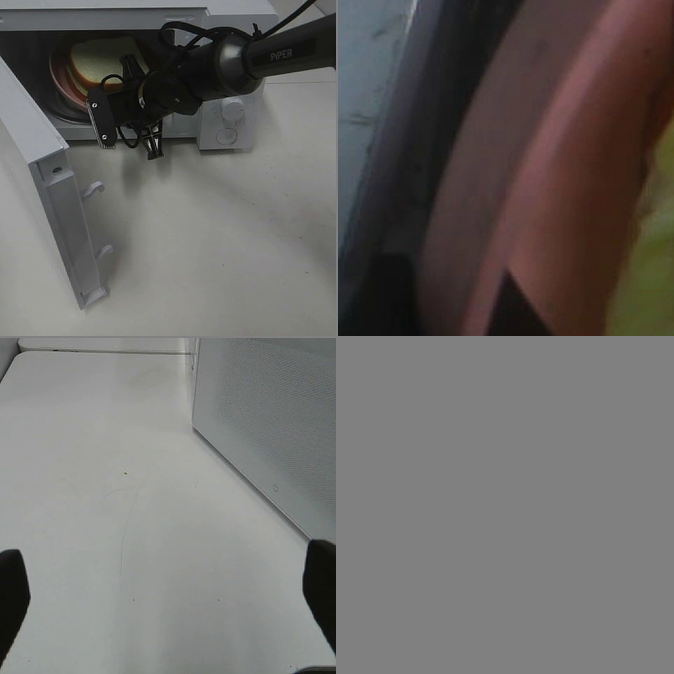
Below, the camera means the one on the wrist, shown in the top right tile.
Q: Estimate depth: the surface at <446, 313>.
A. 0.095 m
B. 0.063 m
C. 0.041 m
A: A. 0.095 m
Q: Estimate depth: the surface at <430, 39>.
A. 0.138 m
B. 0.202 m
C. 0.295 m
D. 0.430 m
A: A. 0.138 m
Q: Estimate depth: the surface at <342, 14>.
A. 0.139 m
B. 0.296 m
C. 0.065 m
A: A. 0.139 m
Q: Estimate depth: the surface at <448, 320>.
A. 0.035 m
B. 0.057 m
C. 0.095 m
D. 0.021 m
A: C. 0.095 m
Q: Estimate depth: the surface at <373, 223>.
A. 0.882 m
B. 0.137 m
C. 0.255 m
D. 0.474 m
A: B. 0.137 m
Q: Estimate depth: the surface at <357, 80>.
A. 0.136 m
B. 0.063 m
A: A. 0.136 m
